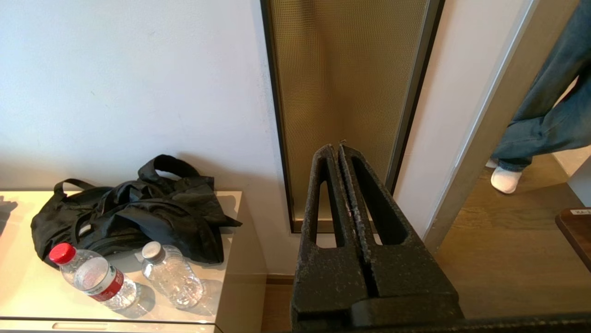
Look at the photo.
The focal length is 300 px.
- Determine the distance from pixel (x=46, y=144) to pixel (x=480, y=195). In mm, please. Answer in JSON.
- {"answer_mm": 1717}
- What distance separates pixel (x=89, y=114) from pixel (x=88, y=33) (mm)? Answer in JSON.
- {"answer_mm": 214}
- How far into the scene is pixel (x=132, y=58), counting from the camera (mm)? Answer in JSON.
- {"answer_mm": 546}
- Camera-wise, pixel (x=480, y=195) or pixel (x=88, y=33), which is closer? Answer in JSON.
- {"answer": "pixel (x=88, y=33)"}
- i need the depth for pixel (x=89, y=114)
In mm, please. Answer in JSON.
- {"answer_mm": 665}
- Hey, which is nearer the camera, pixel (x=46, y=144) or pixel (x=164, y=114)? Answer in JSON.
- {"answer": "pixel (x=164, y=114)"}
